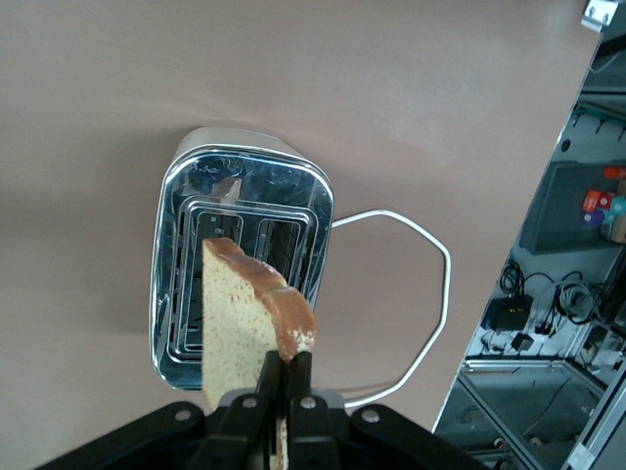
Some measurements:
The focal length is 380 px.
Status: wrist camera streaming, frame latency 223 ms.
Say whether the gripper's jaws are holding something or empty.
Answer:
The gripper's jaws are closed on a slice of bread.
Give the depth of the toaster at (x=225, y=170) relative to the camera. A rough figure will do. Tell me briefly.
Answer:
31 centimeters, roughly.
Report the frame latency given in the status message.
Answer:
The frame latency is 223 ms.
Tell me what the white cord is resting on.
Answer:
the beige tabletop
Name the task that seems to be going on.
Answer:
putting bread into a toaster
